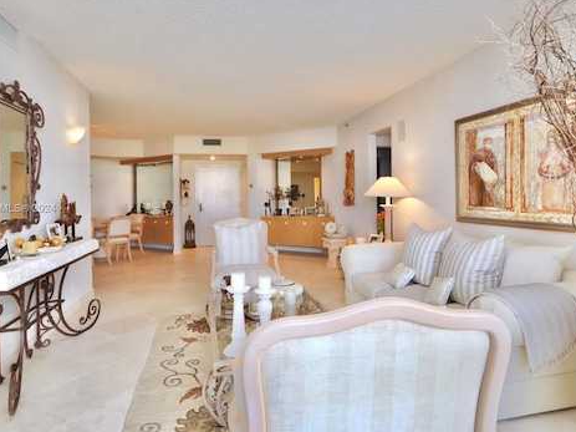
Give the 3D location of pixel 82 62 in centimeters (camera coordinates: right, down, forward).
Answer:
(-199, -149, 376)

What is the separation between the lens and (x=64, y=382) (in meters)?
2.53

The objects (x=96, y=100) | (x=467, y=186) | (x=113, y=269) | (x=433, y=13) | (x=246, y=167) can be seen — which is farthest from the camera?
(x=246, y=167)

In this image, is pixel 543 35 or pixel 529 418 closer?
pixel 543 35

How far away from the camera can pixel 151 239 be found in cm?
914

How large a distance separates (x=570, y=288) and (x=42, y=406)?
2.97 m

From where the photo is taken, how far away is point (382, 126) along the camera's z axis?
212 inches

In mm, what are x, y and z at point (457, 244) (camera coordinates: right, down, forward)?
(1223, 205, 2767)

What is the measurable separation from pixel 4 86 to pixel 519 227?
13.0 feet

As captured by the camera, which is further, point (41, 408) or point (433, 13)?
point (433, 13)

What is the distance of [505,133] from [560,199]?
29.0 inches

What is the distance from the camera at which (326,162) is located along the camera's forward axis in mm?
7859

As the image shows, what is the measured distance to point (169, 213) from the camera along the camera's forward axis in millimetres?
9123

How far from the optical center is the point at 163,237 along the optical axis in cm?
888

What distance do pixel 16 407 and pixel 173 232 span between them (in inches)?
256

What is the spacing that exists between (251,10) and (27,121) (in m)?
1.97

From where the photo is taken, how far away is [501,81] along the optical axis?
306cm

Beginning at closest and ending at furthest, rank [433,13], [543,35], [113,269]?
[543,35] < [433,13] < [113,269]

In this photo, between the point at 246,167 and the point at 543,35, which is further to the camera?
the point at 246,167

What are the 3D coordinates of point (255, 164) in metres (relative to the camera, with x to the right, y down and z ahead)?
(-0.71, -1.14, 8.57)

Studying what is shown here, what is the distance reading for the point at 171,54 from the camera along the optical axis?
356 centimetres

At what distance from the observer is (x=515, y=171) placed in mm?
3070

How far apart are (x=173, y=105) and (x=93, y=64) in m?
1.75
